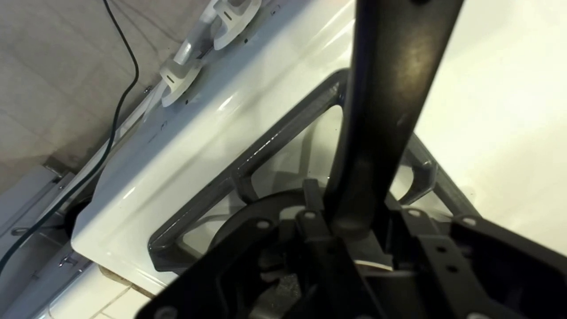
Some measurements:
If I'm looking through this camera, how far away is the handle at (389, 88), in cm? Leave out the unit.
9.7

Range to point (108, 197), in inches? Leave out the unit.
12.0

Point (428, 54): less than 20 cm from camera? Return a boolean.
true

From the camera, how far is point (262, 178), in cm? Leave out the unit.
32.1

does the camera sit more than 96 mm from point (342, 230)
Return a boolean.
true

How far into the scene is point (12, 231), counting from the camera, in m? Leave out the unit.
1.162

